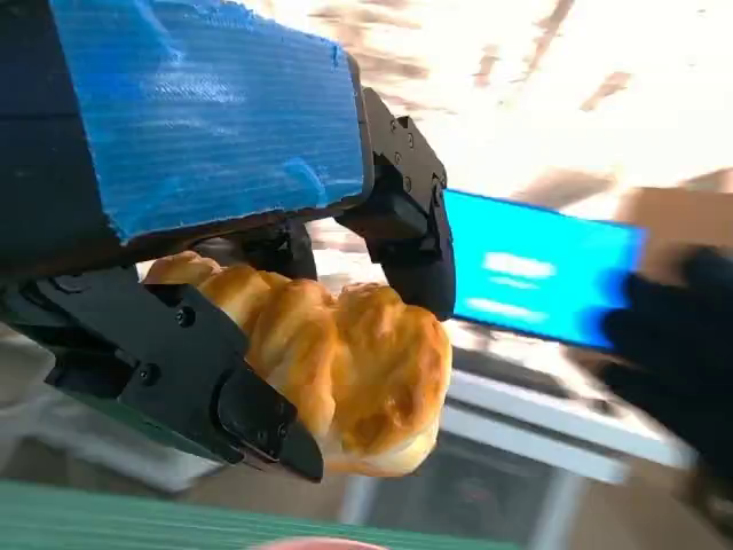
* **the point at (x=551, y=232) depth:** 118 cm
* **Distance (the point at (x=592, y=267), the point at (x=558, y=391)):** 33 cm
* **camera range to the point at (x=609, y=453):** 102 cm
* **measured depth of the point at (x=478, y=507):** 113 cm
* **direct distance the point at (x=551, y=232)–the point at (x=609, y=453):** 55 cm
